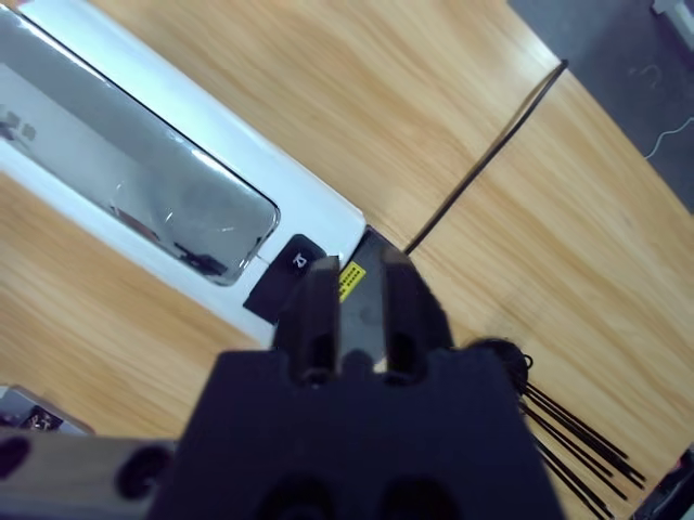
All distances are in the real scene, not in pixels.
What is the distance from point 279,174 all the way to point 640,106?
1.608 m

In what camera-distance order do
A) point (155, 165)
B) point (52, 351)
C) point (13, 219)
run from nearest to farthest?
point (155, 165) < point (13, 219) < point (52, 351)

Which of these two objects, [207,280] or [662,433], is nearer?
[207,280]

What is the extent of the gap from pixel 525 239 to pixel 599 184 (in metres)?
0.122

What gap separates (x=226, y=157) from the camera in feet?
0.508

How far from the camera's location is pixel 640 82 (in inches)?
45.64

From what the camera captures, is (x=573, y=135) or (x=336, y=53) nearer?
(x=336, y=53)

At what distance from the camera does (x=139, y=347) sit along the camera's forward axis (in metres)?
0.369

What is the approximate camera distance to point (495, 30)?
1.205 ft

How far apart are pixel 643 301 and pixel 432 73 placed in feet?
1.418

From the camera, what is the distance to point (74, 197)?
0.488 ft

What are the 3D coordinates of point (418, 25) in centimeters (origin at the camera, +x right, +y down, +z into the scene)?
(6.9, -27.9, 35.6)

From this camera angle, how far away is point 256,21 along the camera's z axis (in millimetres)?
334

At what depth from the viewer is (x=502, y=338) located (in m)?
0.433

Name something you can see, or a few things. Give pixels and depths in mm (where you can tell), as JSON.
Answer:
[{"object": "silver lid", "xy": [142, 184], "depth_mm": 146}, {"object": "black button", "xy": [291, 265], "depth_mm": 160}, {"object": "black cable", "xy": [490, 154]}]

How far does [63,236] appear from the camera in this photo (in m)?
0.340

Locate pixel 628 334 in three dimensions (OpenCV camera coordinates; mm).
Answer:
(394, 85, 461)

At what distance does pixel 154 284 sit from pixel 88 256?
73 mm
